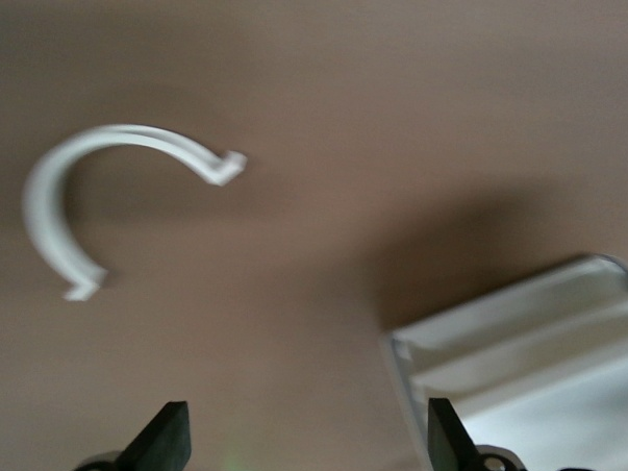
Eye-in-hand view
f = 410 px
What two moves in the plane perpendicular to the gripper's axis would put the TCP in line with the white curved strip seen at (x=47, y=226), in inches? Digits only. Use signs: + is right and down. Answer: (-8.8, -2.8)
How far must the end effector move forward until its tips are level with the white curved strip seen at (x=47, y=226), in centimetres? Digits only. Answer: 16.5
